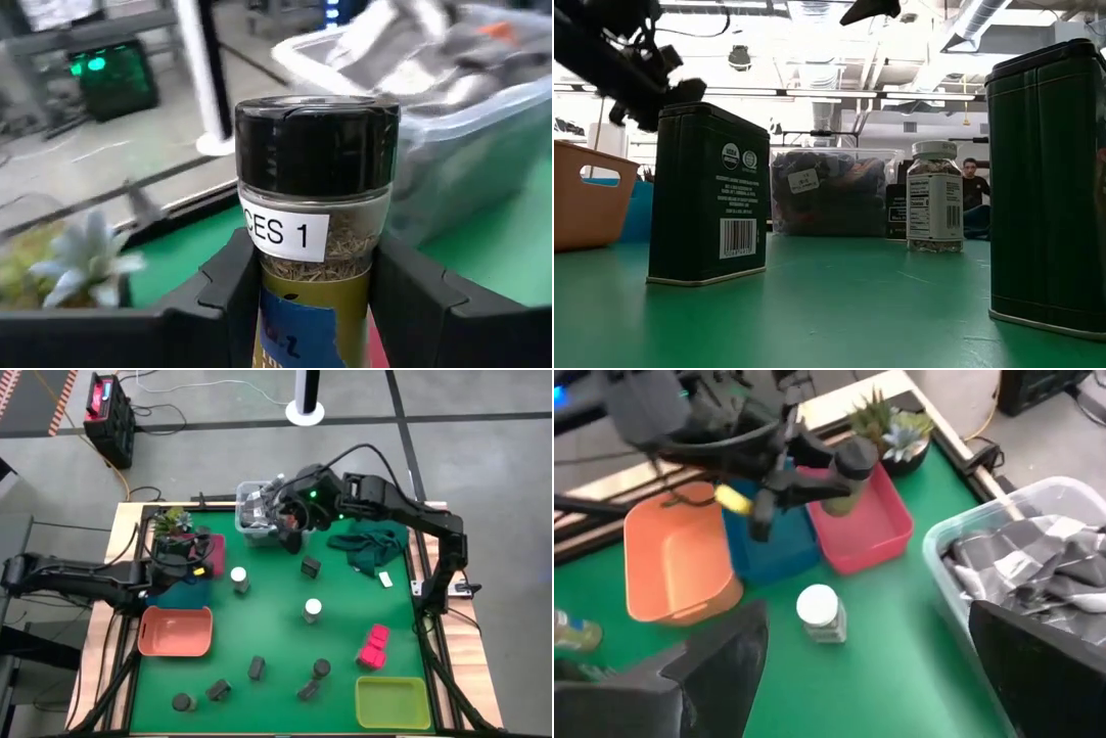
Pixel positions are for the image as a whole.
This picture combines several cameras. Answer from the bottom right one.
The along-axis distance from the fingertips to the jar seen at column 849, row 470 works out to 261 millimetres.
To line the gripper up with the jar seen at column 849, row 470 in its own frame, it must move 17 millimetres up.
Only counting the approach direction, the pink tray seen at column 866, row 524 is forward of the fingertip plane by 427 millimetres.
